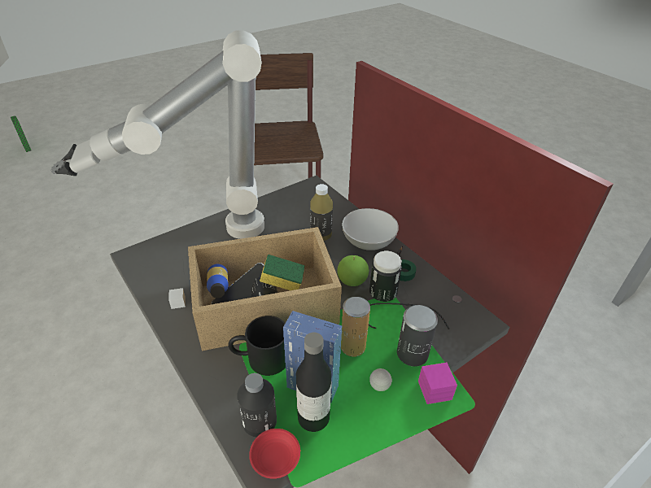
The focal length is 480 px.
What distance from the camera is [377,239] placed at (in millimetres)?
1289

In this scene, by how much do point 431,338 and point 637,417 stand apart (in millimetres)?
1522

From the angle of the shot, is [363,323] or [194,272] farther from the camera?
[194,272]

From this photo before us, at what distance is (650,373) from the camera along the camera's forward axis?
2.084 meters

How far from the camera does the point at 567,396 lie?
78.49 inches

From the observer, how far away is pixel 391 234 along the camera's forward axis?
1.277 m

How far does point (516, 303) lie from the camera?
1.236 metres

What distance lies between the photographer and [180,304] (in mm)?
1096

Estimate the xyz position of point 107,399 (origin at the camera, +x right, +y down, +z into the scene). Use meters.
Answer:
(-0.883, 0.630, 1.947)

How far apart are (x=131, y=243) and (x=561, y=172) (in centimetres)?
229.4

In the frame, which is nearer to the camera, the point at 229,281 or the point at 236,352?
the point at 236,352

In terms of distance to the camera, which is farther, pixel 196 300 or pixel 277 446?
pixel 196 300

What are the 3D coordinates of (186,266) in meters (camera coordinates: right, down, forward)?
(-0.347, 0.056, 1.205)

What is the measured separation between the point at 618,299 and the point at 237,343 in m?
2.097

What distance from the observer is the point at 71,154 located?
3.680 ft

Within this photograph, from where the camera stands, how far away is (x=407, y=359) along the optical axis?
97.8cm

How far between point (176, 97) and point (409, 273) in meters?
0.662
